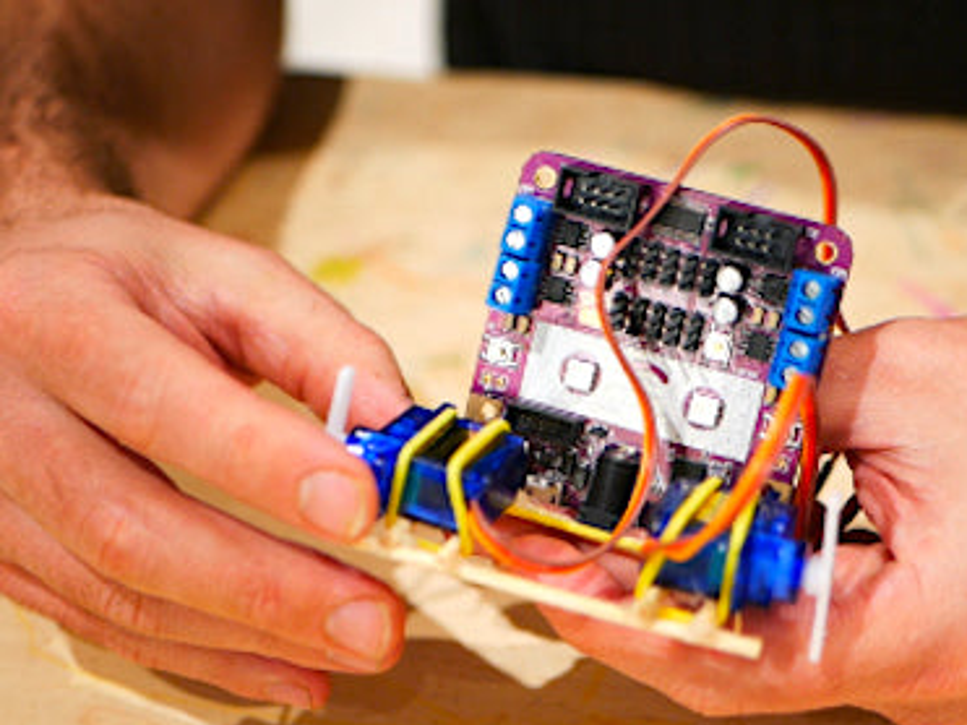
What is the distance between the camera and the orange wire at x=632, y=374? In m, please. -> 0.278 m
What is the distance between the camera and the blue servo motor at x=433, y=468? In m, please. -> 0.253 m
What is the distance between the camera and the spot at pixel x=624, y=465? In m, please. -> 0.277 m
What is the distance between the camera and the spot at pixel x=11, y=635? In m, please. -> 0.312 m
